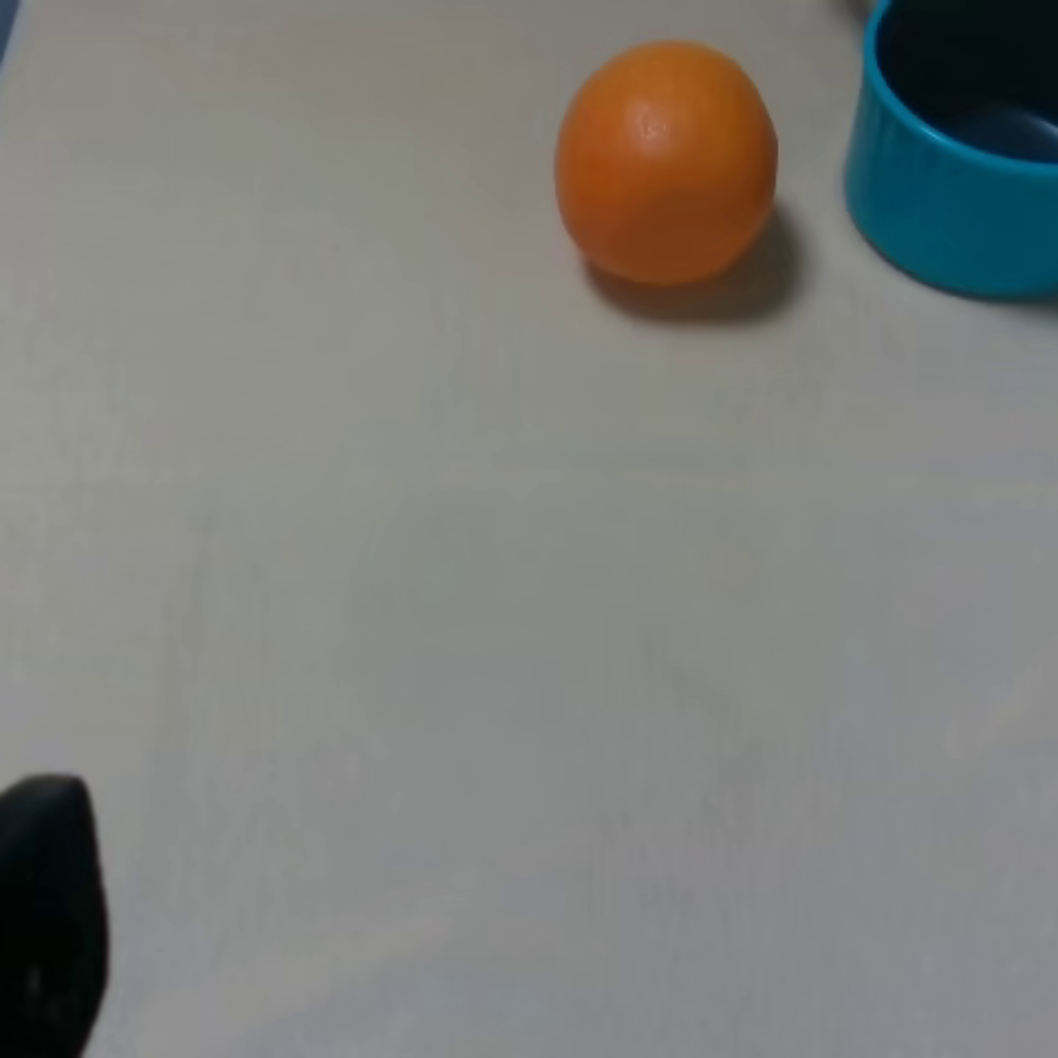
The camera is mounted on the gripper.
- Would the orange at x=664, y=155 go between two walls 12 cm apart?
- yes
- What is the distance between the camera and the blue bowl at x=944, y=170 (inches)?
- 15.7 in
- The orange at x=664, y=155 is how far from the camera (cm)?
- 38.2 cm
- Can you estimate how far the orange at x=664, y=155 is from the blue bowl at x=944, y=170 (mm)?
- 85 mm
